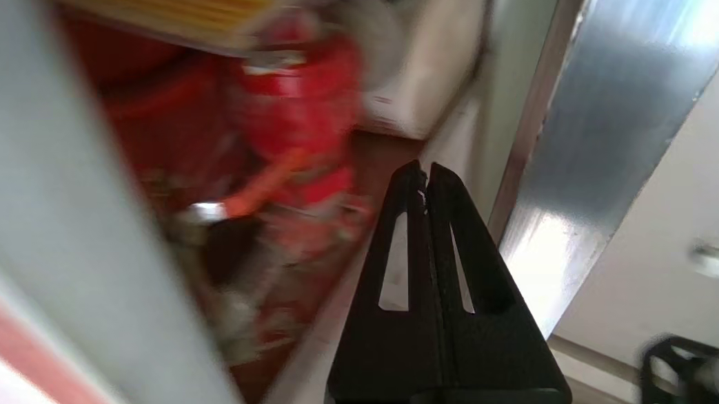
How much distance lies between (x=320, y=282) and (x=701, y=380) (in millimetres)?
360

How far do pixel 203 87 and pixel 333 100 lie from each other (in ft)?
0.316

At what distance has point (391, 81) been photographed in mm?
471

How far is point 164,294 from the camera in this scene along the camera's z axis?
171mm

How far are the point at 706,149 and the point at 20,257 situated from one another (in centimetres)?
82.9

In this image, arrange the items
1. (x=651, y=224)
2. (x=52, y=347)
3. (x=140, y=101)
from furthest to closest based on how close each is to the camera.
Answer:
(x=651, y=224) → (x=140, y=101) → (x=52, y=347)

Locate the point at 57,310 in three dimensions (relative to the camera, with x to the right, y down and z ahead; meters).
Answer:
(-0.087, 0.031, 0.135)

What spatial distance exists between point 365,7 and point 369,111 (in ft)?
0.476

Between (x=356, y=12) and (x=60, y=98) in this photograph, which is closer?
(x=60, y=98)

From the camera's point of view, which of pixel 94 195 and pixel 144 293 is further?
pixel 144 293

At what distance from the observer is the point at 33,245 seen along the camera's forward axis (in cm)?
12.1

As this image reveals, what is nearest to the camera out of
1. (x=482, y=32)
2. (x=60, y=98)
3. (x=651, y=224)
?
(x=60, y=98)

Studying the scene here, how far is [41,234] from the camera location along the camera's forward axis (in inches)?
4.79

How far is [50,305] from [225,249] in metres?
0.264

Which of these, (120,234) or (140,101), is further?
(140,101)

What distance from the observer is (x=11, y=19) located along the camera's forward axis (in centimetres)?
10.0

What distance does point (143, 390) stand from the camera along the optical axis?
0.180 metres

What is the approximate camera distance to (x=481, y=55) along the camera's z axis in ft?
2.273

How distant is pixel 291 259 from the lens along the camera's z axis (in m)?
0.431

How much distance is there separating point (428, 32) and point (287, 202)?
0.253 m

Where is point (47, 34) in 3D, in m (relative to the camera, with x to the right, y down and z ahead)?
(-0.072, -0.039, 0.107)

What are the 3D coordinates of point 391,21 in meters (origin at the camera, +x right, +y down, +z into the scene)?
(0.029, -0.161, 0.396)

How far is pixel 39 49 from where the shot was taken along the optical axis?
107mm
